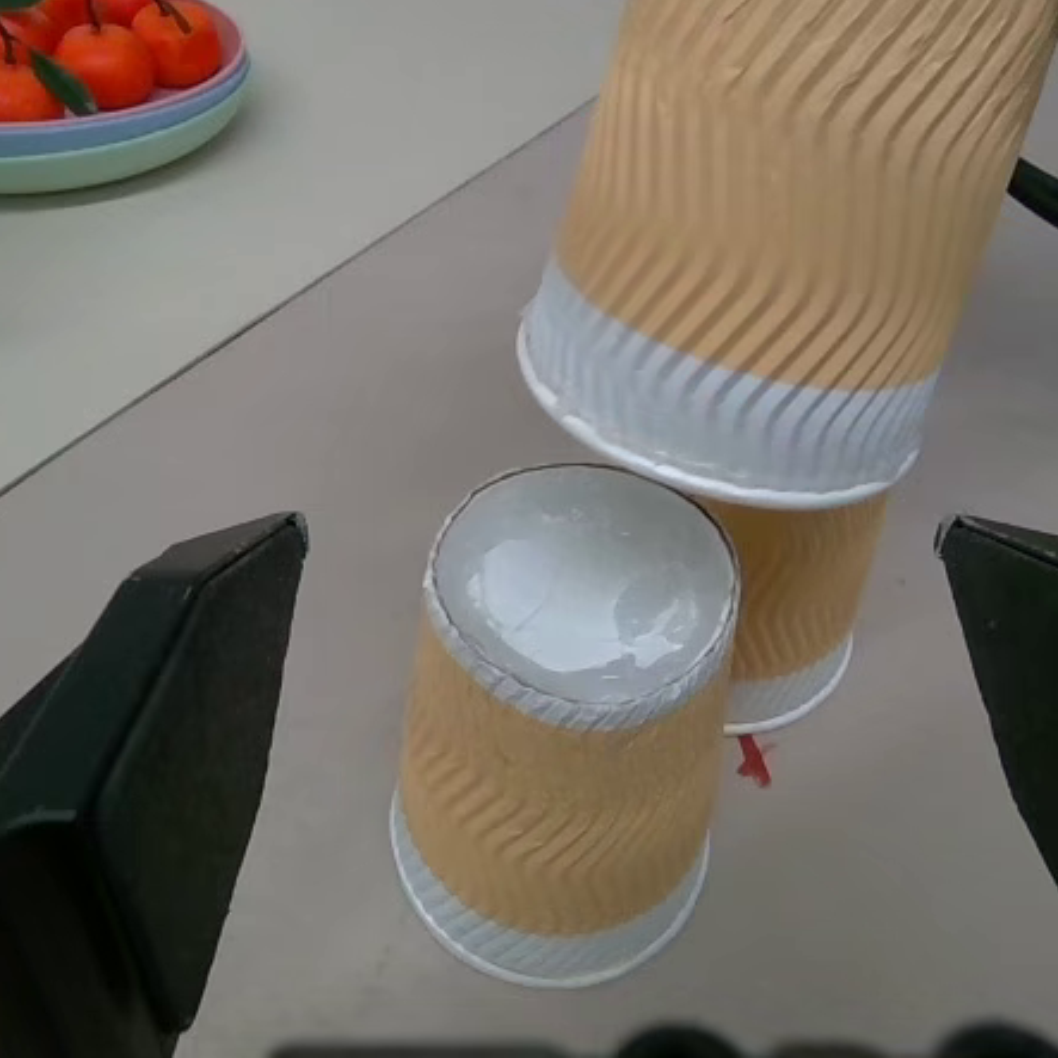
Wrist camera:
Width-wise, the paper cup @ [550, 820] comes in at 0.054 m.
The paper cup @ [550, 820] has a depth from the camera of 0.157 m.
